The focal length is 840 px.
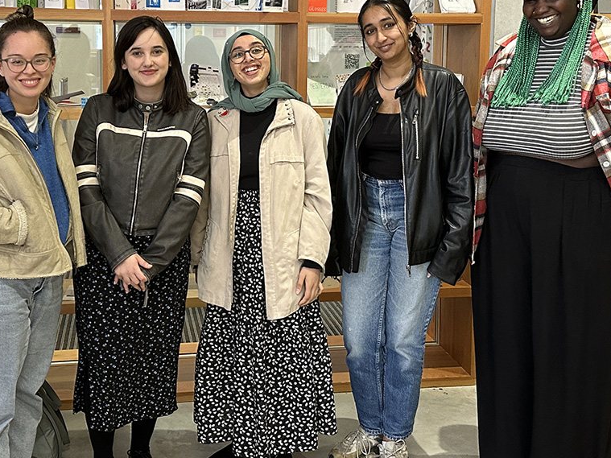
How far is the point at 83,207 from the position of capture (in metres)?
2.74

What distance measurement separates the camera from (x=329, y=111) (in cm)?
389

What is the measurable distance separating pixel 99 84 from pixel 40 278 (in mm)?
1630

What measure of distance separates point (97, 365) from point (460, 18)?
228 centimetres

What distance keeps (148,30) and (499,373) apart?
1.69 m

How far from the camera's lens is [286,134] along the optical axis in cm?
287

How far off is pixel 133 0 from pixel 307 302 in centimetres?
171

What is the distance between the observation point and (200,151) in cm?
283

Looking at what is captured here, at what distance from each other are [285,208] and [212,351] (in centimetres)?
59

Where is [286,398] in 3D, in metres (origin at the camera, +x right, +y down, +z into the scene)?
(-0.07, 0.60, 2.95)

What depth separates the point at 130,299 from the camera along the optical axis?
2831mm

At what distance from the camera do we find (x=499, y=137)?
2.86 metres

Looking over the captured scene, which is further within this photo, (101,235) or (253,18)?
(253,18)

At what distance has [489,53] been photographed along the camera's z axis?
4021mm

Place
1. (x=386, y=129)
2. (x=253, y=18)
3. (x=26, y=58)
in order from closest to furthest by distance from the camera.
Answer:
(x=26, y=58), (x=386, y=129), (x=253, y=18)

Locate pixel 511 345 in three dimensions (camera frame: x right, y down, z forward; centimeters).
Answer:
(72, 41, 296)

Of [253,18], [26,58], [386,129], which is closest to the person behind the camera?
[26,58]

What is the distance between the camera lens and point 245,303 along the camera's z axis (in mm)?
2915

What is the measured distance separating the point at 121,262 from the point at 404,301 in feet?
3.38

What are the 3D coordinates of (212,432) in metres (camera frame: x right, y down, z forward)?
(-0.34, 0.74, 3.05)

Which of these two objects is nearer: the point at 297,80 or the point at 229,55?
the point at 229,55

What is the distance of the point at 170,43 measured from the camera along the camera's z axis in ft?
9.08

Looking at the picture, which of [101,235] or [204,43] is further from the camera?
[204,43]
